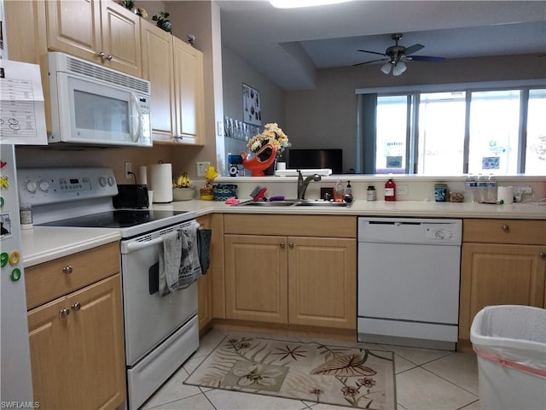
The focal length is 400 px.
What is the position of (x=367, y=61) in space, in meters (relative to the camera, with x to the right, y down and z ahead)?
(1.53, -2.33, 6.43)

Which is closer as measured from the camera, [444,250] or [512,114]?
[444,250]

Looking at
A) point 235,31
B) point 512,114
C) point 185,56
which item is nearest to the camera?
point 185,56

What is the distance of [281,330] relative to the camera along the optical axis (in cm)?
257

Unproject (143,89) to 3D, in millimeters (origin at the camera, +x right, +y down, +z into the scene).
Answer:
(-716, -641, 2201)

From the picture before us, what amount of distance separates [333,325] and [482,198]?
1264mm

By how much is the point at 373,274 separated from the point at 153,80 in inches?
68.9

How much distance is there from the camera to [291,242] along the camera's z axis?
2420 mm

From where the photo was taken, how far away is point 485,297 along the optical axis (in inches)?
85.4

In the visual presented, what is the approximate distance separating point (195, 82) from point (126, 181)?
2.99ft

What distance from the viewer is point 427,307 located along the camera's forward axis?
7.43ft

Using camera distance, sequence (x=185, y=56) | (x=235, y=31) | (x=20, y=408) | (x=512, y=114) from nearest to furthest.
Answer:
(x=20, y=408), (x=185, y=56), (x=235, y=31), (x=512, y=114)

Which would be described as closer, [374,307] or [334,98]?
[374,307]

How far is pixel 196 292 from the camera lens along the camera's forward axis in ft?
7.68

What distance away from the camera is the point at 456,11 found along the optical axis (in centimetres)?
321

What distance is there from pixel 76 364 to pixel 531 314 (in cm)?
192

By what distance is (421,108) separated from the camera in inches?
262

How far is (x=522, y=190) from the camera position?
2.51 meters

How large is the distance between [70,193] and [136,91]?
63 cm

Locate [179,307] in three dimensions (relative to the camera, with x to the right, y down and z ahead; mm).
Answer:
(-500, 545, 2125)

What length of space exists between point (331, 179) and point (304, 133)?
440cm

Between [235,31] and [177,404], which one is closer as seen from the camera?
[177,404]

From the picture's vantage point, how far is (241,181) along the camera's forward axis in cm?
301
